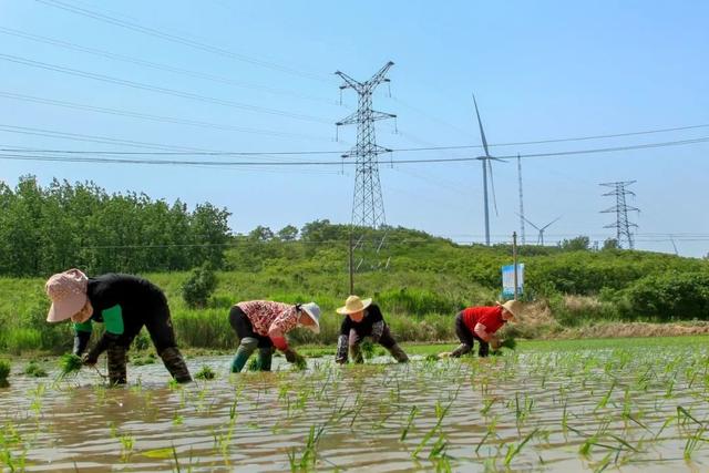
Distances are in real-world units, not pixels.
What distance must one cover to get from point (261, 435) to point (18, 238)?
53009 mm

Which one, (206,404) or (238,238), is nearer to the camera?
(206,404)

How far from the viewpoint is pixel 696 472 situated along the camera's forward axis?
11.0 ft

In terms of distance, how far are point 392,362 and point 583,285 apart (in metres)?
42.0

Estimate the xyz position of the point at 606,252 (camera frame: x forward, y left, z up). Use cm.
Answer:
(6431, -2043, -126)

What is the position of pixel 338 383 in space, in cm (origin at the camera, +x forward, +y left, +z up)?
(818, 17, -152)

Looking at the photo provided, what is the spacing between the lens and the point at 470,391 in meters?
7.13

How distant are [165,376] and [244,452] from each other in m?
7.49

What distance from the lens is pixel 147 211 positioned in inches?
2303

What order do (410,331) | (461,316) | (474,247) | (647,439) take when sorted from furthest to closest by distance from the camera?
(474,247) > (410,331) > (461,316) > (647,439)

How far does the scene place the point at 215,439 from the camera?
4.41 m

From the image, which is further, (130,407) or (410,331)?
(410,331)

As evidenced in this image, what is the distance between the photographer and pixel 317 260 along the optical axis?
54.3 metres

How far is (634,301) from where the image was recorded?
41.7m

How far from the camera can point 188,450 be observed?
4164mm

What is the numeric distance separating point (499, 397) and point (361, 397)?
1138mm

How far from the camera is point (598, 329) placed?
114 ft

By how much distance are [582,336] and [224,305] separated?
1537 centimetres

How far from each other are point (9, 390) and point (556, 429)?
675 centimetres

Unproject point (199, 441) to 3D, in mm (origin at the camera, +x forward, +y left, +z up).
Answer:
(4453, 867, -1150)

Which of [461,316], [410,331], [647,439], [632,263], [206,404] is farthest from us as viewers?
[632,263]

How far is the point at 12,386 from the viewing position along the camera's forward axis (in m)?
9.79
